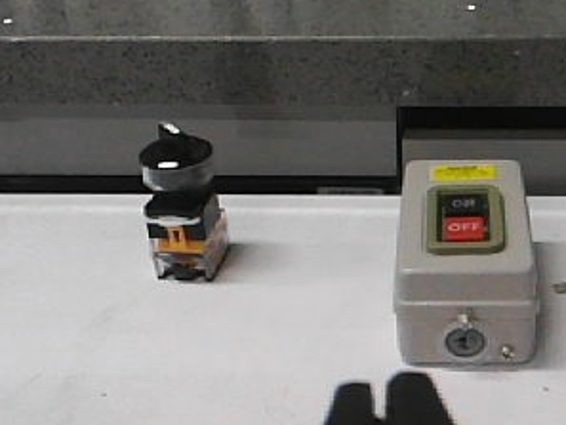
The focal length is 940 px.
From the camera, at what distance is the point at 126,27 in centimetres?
51.7

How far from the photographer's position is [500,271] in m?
0.360

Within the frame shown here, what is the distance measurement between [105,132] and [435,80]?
192 millimetres

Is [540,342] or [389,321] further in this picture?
[389,321]

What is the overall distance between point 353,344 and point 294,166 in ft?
0.500

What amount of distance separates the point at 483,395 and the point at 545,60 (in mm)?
181

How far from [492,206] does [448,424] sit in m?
0.312

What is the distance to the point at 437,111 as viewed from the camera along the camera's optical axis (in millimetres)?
504

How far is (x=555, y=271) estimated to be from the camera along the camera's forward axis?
442 millimetres

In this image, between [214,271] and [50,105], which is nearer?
[214,271]

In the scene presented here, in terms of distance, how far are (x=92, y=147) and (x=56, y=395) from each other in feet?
0.626

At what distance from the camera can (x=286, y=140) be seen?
1.726ft

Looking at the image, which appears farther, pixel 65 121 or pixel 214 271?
pixel 65 121

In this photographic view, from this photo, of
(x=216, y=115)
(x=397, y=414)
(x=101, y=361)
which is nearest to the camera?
(x=397, y=414)

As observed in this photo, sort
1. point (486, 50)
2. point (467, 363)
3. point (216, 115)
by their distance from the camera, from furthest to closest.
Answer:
1. point (216, 115)
2. point (486, 50)
3. point (467, 363)

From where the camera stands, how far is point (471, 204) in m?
0.402

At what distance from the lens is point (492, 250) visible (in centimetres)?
37.2

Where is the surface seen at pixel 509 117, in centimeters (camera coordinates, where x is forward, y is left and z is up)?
(49.8, -12.2, 5.2)

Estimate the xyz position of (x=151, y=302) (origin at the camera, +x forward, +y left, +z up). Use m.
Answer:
(0.454, 0.062, -0.042)

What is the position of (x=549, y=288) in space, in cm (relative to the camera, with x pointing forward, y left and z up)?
(43.1, -12.5, -3.6)

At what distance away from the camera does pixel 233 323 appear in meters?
0.433

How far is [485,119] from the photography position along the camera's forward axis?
50.1cm
